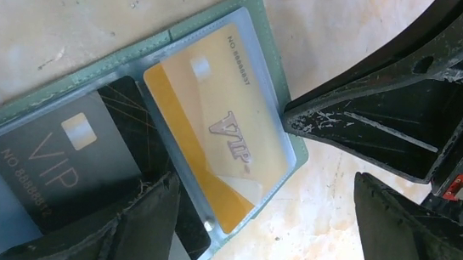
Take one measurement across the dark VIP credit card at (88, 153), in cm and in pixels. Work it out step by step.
True size ≈ 5.1 cm
Edges: (12, 190), (152, 123)
Size in pixels = √((152 − 12)² + (190 − 123)²) = 155 px
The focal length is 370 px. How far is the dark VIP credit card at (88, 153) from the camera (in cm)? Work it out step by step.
Distance = focal length × true size / size in pixels = 370 × 5.1 / 155 = 12.2 cm
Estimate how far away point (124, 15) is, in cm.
14.3
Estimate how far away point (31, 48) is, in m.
0.122
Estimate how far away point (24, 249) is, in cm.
7.5
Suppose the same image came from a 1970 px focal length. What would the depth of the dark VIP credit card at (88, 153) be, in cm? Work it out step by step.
Distance = focal length × true size / size in pixels = 1970 × 5.1 / 155 = 64.8 cm
